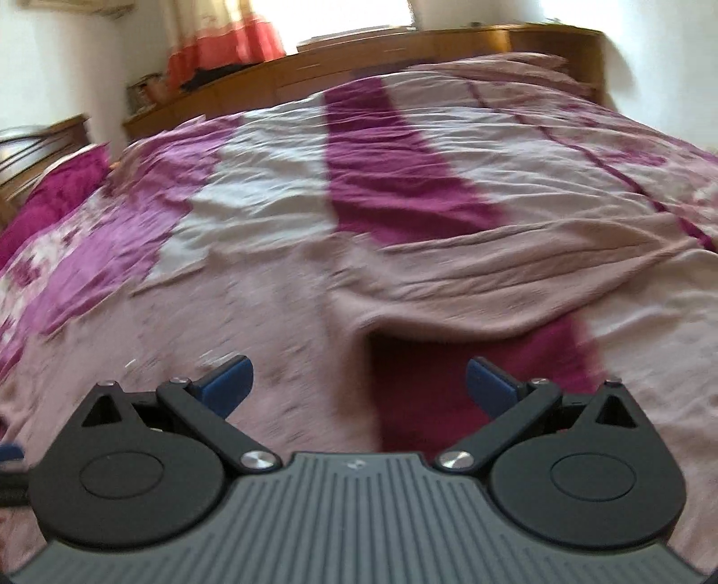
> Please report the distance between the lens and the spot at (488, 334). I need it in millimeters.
213 mm
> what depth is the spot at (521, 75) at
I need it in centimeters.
75.7 cm
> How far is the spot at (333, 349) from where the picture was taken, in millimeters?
235 mm
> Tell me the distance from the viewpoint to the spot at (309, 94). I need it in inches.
79.9 in
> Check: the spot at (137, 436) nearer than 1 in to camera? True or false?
false
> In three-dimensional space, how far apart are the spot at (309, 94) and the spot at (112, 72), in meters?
1.682 m
